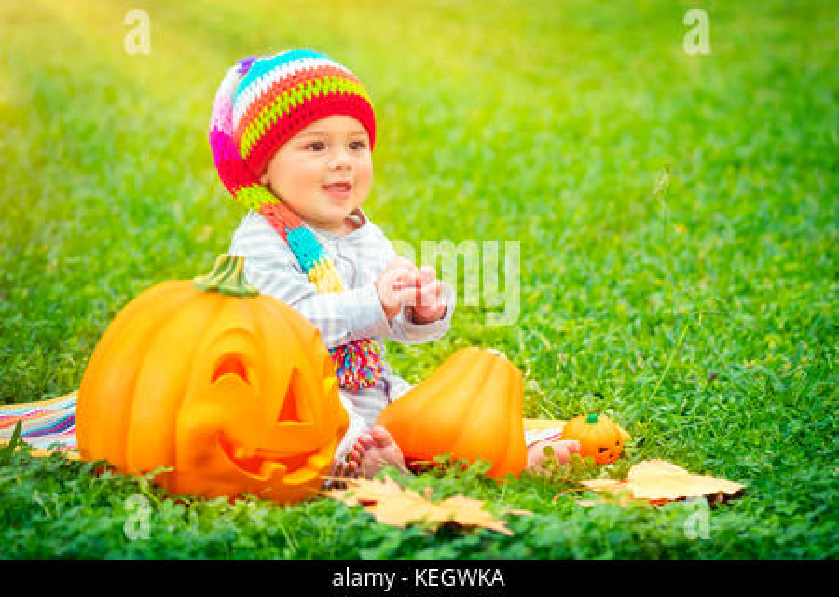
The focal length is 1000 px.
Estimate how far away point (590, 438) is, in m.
3.338
